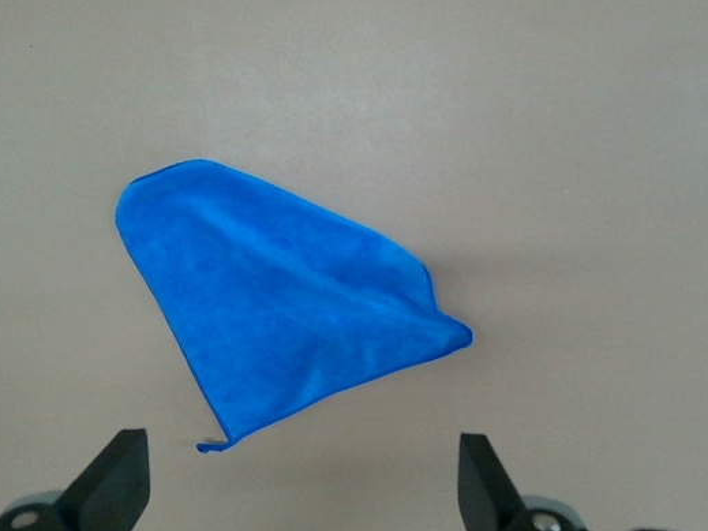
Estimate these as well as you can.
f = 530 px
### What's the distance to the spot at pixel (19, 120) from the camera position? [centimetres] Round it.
52 centimetres

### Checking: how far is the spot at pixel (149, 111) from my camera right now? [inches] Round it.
20 inches

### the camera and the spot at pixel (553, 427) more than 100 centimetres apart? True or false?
False

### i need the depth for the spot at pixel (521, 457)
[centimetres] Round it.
58 centimetres

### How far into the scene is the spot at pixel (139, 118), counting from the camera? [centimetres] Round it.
52 centimetres

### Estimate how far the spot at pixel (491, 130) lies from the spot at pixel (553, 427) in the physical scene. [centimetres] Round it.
32 centimetres

